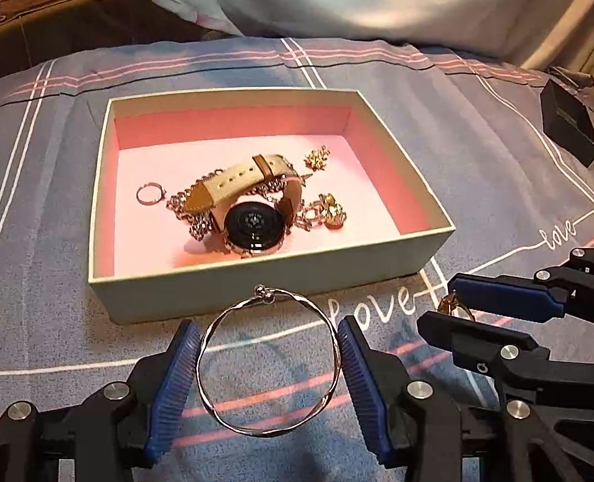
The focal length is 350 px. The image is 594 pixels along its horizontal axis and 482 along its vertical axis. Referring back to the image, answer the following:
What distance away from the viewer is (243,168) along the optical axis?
0.177 metres

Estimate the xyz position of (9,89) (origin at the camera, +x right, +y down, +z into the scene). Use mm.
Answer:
(-338, -182, 276)

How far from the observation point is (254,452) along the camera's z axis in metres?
0.145

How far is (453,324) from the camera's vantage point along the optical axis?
0.469 feet

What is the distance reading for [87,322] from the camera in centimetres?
16.5

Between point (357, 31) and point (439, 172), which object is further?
point (357, 31)

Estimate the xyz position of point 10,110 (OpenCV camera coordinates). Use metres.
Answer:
(-0.303, -0.141, 0.255)

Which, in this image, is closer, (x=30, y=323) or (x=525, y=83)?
(x=30, y=323)

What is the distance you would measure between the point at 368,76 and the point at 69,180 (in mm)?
341

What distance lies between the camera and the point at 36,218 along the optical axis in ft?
0.653

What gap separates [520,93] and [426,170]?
37.3 centimetres

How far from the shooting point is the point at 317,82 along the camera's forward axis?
0.357 meters

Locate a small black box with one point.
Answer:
(572,128)

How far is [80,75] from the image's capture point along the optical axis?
1.001 ft

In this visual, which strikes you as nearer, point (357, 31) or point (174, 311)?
point (174, 311)

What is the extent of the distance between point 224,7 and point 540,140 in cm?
52.0

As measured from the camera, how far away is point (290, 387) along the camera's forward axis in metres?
0.169

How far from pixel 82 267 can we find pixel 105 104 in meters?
0.188
